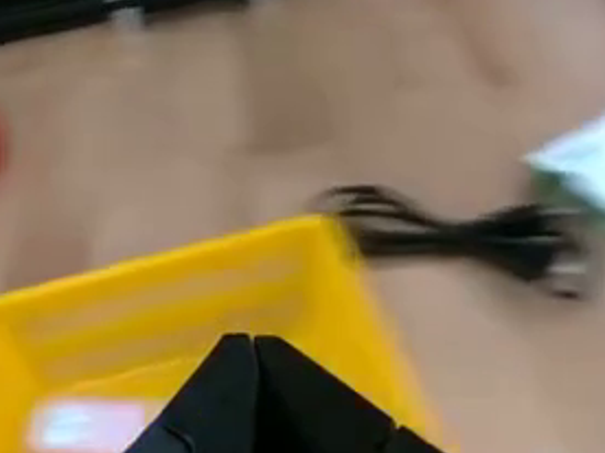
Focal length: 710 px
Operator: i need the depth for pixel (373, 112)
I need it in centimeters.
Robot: 43.0 centimeters
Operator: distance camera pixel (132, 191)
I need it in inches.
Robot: 15.7 inches
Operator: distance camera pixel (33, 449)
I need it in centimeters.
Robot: 24.1 centimeters
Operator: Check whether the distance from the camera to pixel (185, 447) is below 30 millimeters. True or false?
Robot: false
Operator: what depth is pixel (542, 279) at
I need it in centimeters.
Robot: 32.9 centimeters
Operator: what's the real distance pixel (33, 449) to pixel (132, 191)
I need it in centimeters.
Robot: 18.7 centimeters
